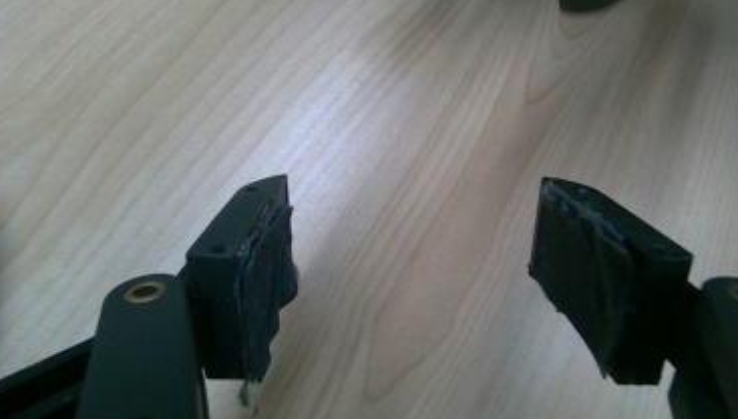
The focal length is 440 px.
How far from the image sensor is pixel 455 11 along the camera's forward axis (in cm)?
18.9

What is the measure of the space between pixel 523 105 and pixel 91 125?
159mm

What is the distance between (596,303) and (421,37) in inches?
5.49

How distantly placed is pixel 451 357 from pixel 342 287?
0.132 feet

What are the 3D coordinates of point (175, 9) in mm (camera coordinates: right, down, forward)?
(-74, -77, 165)

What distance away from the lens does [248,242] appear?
76mm

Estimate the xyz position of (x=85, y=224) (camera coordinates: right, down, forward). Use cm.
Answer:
(-8.6, 0.5, 13.1)

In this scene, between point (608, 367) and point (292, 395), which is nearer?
point (608, 367)

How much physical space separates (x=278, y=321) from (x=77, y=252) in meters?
0.077

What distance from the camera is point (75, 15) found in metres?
0.156

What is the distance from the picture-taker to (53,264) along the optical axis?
0.413 feet

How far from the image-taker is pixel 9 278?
123 millimetres

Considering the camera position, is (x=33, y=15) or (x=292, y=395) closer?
(x=292, y=395)

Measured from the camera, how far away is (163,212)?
5.38 inches

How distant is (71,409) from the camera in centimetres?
6.2

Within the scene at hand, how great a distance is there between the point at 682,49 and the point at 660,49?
13 mm

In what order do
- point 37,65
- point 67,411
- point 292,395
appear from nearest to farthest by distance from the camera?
point 67,411 → point 292,395 → point 37,65

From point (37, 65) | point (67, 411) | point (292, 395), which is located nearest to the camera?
point (67, 411)

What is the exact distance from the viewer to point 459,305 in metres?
0.143

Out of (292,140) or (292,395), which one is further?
(292,140)

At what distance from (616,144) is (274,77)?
14.0 cm

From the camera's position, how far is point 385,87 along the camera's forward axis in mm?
168

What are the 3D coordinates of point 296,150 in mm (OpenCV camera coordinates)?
(-25, -21, 152)
